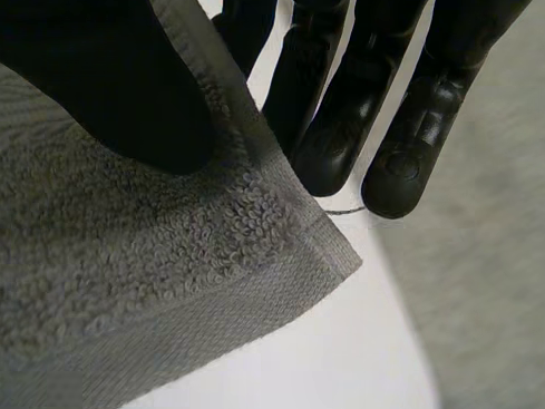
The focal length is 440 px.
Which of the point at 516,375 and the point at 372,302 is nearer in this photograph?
the point at 372,302

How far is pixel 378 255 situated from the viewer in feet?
1.671

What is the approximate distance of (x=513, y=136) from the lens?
1.690 ft

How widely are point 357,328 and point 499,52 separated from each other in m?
0.353

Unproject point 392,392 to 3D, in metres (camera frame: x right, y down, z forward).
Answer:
(0.115, 0.180, 0.421)

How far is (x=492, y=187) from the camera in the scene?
53.5 cm

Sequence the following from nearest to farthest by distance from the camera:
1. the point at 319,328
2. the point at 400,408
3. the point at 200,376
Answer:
the point at 200,376
the point at 319,328
the point at 400,408

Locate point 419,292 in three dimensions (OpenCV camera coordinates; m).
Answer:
(0.200, 0.120, 0.602)

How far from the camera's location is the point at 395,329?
48.0 cm

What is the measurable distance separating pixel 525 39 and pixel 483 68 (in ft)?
0.161

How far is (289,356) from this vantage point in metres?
0.294

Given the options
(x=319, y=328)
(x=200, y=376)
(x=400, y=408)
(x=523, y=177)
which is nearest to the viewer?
(x=200, y=376)

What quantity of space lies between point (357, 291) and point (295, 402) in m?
0.165

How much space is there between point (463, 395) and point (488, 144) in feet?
1.104

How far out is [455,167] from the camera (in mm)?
550

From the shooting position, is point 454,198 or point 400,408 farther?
point 454,198

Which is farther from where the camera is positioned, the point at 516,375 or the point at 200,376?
the point at 516,375

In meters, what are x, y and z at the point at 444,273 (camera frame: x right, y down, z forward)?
(0.224, 0.090, 0.581)

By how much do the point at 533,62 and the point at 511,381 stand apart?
39.1 cm

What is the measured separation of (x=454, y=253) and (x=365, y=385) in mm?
264

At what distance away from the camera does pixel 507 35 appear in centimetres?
49.9

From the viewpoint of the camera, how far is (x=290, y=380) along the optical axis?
28.6 cm

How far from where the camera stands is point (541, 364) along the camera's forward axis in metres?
0.547
